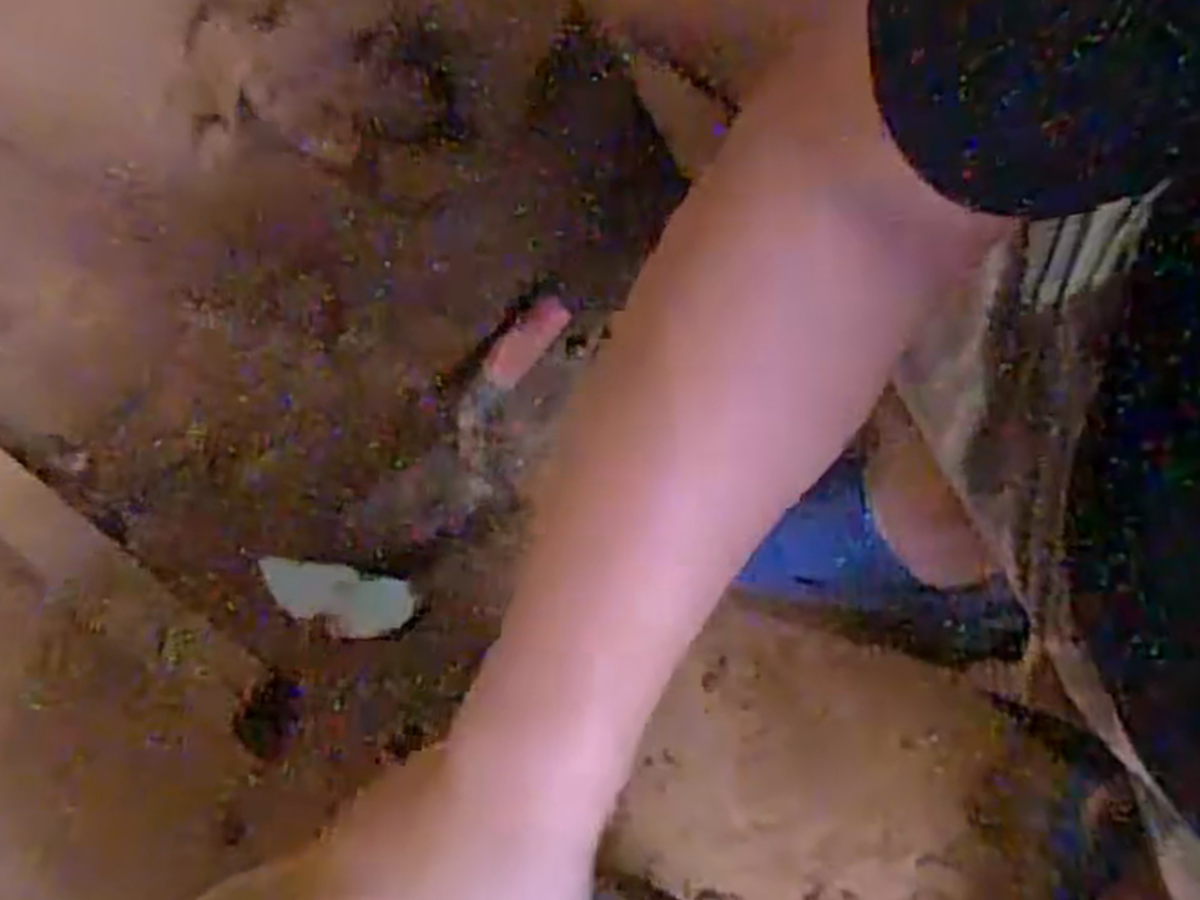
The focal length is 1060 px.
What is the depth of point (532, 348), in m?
0.74
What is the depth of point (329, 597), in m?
0.74
